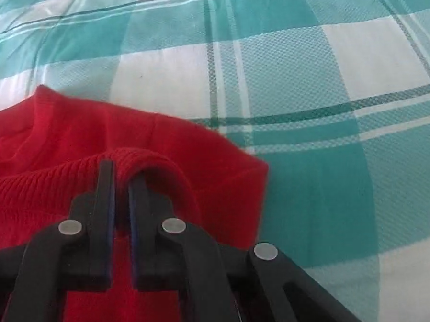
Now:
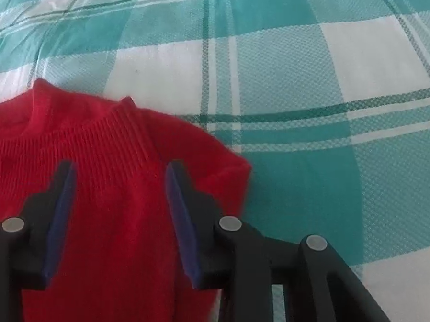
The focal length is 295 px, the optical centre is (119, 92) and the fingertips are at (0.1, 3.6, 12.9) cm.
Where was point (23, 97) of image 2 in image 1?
[24, 105]
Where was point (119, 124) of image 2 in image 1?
[129, 129]
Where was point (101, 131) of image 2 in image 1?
[110, 137]
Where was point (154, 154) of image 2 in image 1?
[168, 159]
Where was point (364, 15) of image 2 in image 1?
[362, 16]
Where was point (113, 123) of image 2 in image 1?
[122, 129]
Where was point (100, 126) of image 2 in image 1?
[108, 132]
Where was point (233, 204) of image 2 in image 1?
[253, 204]
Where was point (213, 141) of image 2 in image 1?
[228, 144]
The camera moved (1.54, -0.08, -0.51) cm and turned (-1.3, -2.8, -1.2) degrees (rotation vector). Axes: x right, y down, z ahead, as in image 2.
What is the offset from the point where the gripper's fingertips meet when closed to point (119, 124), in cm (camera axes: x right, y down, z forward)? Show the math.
Match in image 1: (129, 129)
Lens distortion: small
Without the rotation = (129, 129) rotated by (1.3, 2.8, 1.2) degrees = (143, 123)
Disparity in x = 143 - 119 = 24 px
Pixels from centre = 143 - 119 = 24 px
Depth = (focal length × move right - pixels from centre × move ahead) / disparity = (295 × 1.54 - 24 × (-0.51)) / 24 = (454.3 - (-12.24)) / 24 = 466.54 / 24 = 19.4 cm
Right of the camera = (x - centre x) × depth / focal length = (119 - 119) × 19.4 / 295 = 0.0 cm
Down from the camera = (y - centre y) × depth / focal length = (124 - 92) × 19.4 / 295 = 2.1 cm
From the fingertips = (right, down, depth) - fingertips = (0.0, 2.1, 19.4) - (0.1, 3.6, 12.9) = (-0.1, -1.5, 6.5) cm
Between the fingers? no
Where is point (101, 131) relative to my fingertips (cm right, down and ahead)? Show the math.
Match in image 1: (110, 137)
Lens distortion: small
Without the rotation = (110, 137) rotated by (1.3, 2.8, 1.2) degrees = (124, 130)
Disparity in x = 124 - 101 = 23 px
Pixels from centre = 124 - 119 = 5 px
Depth = (focal length × move right - pixels from centre × move ahead) / disparity = (295 × 1.54 - 5 × (-0.51)) / 23 = (454.3 - (-2.55)) / 23 = 456.85 / 23 = 19.9 cm
Right of the camera = (x - centre x) × depth / focal length = (101 - 119) × 19.9 / 295 = -1.2 cm
Down from the camera = (y - centre y) × depth / focal length = (131 - 92) × 19.9 / 295 = 2.6 cm
From the fingertips = (right, down, depth) - fingertips = (-1.2, 2.6, 19.9) - (0.1, 3.6, 12.9) = (-1.3, -1.0, 7.0) cm
Between the fingers? no
